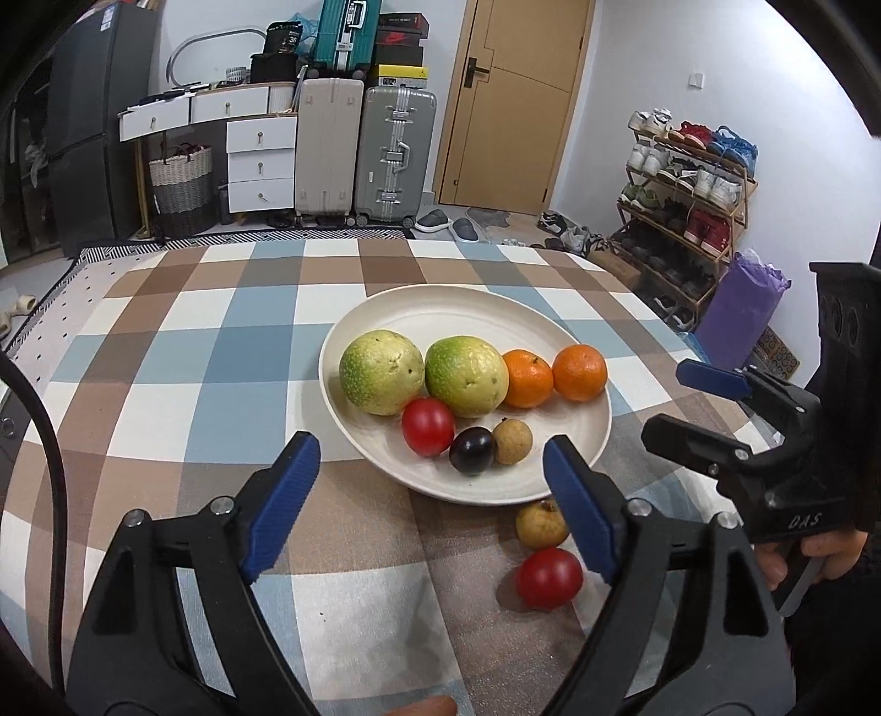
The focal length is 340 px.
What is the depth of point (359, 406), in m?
0.211
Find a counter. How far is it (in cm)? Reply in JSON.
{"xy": [166, 386], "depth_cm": 21.3}
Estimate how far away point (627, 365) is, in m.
0.340
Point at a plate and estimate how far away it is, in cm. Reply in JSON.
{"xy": [564, 421], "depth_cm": 25.4}
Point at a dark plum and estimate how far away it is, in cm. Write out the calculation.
Position in the image: (472, 450)
Opposite edges: (452, 465), (494, 437)
Size in pixels = √((494 − 452)² + (465 − 437)²) = 50 px
Actual size ≈ 3.1 cm
Distance = focal length × actual size / size in pixels = 340 × 3.1 / 50 = 21.1 cm
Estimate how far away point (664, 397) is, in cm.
30.6
